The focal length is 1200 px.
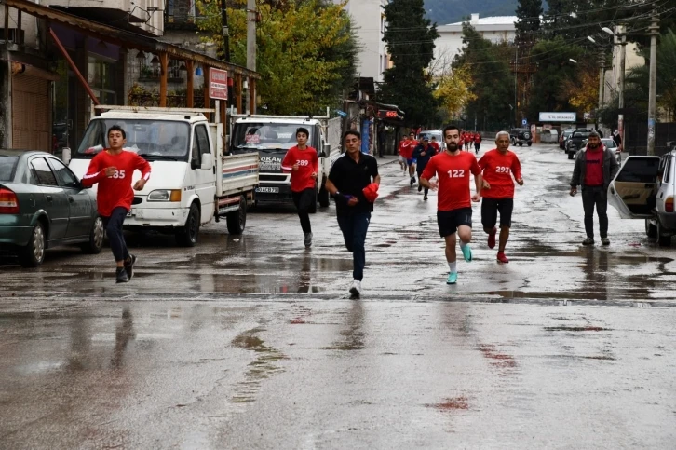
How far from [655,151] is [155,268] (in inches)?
1899

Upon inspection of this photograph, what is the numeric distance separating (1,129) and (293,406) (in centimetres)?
2127

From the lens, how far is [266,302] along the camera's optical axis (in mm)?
11914

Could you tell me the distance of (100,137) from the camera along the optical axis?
1945 cm

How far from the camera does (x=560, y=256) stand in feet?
57.1

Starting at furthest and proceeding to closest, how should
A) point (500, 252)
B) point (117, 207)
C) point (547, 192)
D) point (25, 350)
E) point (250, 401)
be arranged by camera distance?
point (547, 192), point (500, 252), point (117, 207), point (25, 350), point (250, 401)

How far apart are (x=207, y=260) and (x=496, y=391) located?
967 centimetres

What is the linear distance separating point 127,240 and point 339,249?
12.3 ft

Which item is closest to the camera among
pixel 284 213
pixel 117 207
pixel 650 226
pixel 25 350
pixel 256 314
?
pixel 25 350

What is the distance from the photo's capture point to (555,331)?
10016mm

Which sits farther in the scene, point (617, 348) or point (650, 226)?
point (650, 226)

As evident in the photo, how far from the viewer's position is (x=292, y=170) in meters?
18.9

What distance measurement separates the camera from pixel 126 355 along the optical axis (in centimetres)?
873

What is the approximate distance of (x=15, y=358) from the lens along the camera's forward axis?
8.59 meters

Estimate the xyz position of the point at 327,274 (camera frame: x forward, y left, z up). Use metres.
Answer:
(14.82, 0.13, -0.61)

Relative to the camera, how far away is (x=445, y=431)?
634 centimetres

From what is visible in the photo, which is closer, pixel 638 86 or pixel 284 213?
pixel 284 213

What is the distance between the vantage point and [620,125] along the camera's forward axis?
2719 inches

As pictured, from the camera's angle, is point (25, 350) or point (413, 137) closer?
point (25, 350)

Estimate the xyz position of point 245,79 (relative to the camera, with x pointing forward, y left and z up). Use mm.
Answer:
(38219, 2949, 4624)

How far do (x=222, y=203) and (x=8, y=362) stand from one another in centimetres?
1233

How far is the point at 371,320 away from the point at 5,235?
6068mm

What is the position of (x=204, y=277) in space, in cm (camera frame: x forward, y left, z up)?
(1436, 160, -62)
